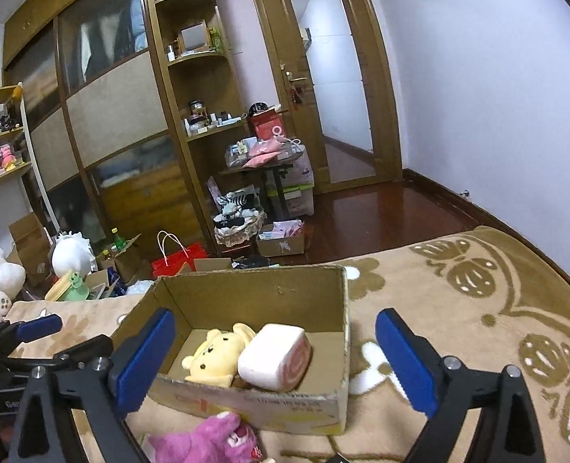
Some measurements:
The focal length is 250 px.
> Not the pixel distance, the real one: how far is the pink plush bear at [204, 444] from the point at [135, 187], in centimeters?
That's roughly 152.2 cm.
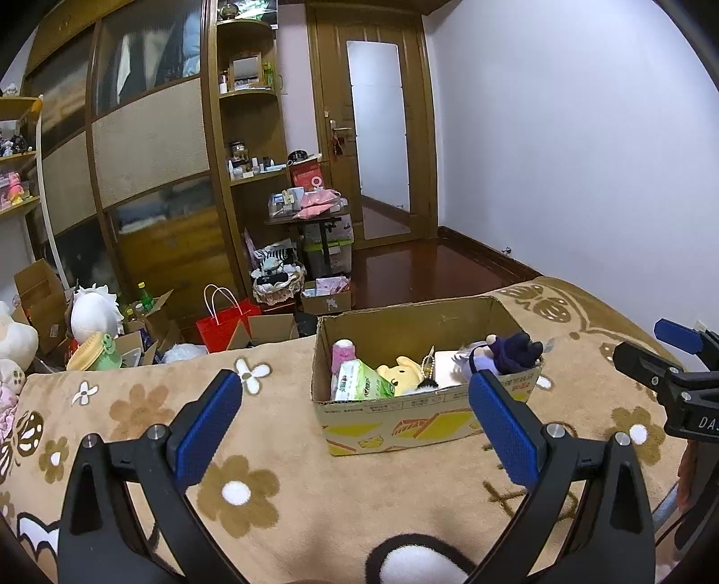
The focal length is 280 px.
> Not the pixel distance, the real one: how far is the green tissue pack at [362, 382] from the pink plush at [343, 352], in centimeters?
That's roughly 5.1 cm.
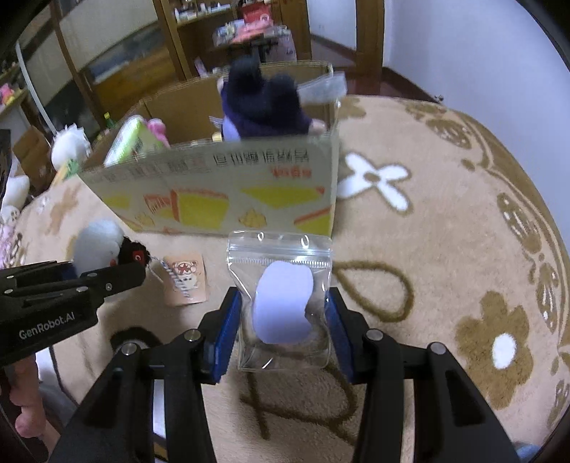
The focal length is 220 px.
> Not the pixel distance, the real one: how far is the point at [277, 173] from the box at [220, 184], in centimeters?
That's roughly 4.3 cm.
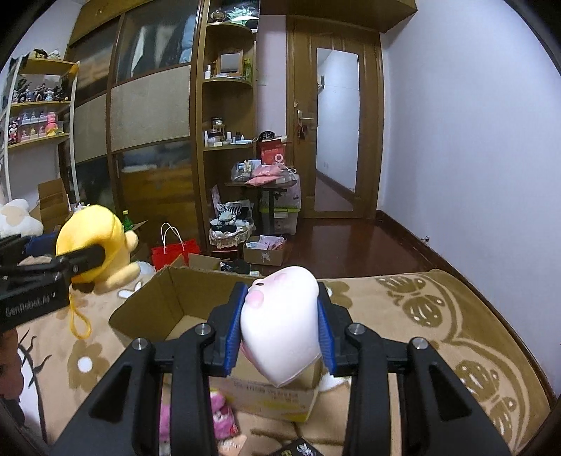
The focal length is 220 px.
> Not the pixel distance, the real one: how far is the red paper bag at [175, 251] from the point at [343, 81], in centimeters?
That's roughly 191.6 cm.
